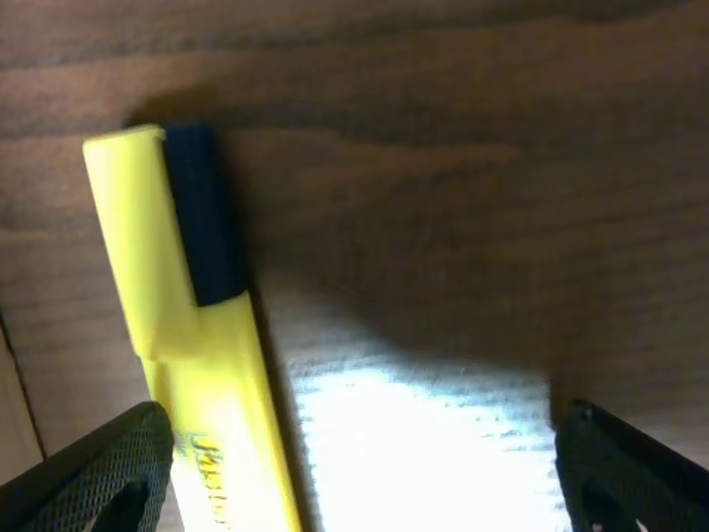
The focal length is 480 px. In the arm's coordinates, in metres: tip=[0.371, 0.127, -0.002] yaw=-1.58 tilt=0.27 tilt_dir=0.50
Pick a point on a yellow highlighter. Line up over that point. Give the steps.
Yellow highlighter: pixel (160, 189)
Where the gripper would land: (367, 408)
Offset right in the image ≈ -0.035 m
Offset up in the image ≈ 0.049 m
Image right, in the arm's axes = (cos(yaw), sin(yaw)) = (cos(-1.58), sin(-1.58)) = (-0.009, -1.000)
Image up, in the arm's axes = (-sin(yaw), cos(yaw)) = (1.000, -0.009)
Move = offset right · image right + offset up · image up = -0.035 · (-0.009, -1.000) + 0.049 · (1.000, -0.009) = (0.049, 0.035) m
Target = tip + move = (0.371, 0.127) + (0.049, 0.035) = (0.420, 0.162) m
Length of the move = √(0.049² + 0.035²) = 0.060 m
Already lined up (within 0.02 m)? 0.060 ≥ 0.02, so no
